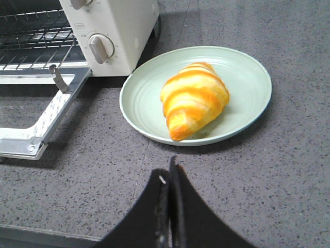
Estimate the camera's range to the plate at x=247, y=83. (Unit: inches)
approximately 13.6 inches

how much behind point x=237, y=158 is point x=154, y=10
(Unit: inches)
approximately 8.0 inches

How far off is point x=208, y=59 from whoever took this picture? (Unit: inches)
approximately 15.5 inches

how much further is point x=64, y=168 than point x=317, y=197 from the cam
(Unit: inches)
approximately 3.0 inches

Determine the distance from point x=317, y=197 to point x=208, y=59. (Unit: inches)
approximately 9.5 inches

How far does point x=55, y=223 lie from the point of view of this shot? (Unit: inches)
approximately 10.2 inches

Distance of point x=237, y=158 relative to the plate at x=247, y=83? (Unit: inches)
approximately 4.8 inches

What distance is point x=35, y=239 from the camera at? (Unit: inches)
approximately 10.4 inches

